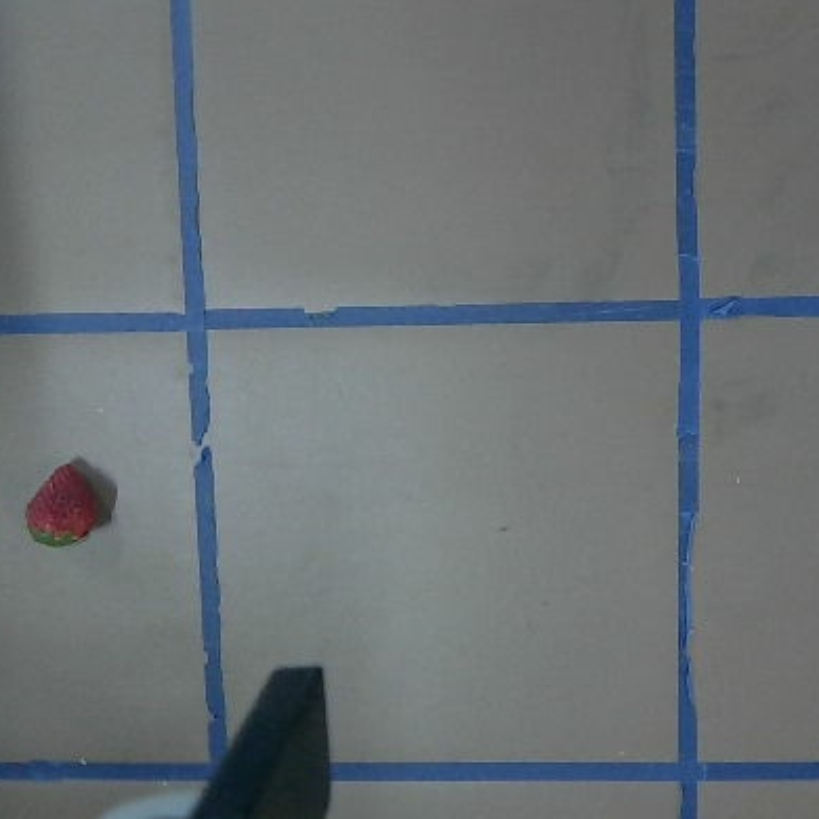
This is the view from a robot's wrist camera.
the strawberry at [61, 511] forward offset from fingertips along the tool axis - 301 millimetres
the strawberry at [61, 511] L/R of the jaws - left
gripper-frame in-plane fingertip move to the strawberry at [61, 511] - 246 millimetres to the left, then 59 millimetres down
